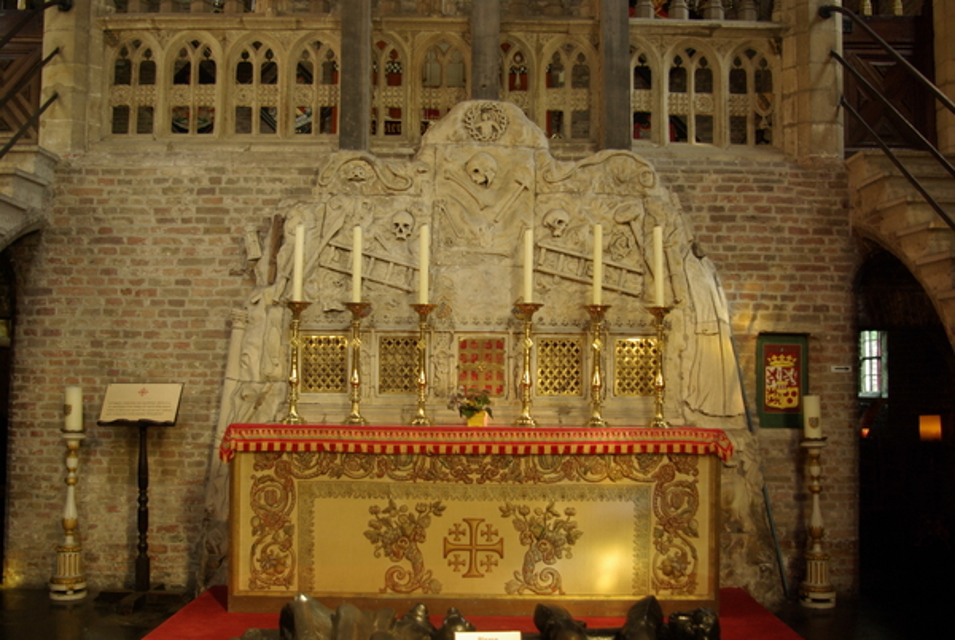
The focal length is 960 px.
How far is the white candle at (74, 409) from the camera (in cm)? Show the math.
Edges: (73, 385), (73, 433)
True span ≈ 28.4 cm
Span in the image = 433 - 385 = 48 px
Distance = focal length * true span / span in the image = 960 * 28.4 / 48 = 568.0 cm
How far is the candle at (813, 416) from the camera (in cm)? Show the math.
Edges: (810, 394), (813, 439)
True span ≈ 28.4 cm
Span in the image = sqrt((813 - 810)^2 + (439 - 394)^2) = 45 px
Distance = focal length * true span / span in the image = 960 * 28.4 / 45 = 605.9 cm
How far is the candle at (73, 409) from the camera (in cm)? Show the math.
Edges: (75, 385), (73, 433)
True span ≈ 28.4 cm
Span in the image = sqrt((75 - 73)^2 + (433 - 385)^2) = 48 px
Distance = focal length * true span / span in the image = 960 * 28.4 / 48 = 568.0 cm
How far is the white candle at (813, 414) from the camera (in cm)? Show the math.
Edges: (811, 394), (813, 439)
True span ≈ 28.4 cm
Span in the image = sqrt((813 - 811)^2 + (439 - 394)^2) = 45 px
Distance = focal length * true span / span in the image = 960 * 28.4 / 45 = 605.9 cm
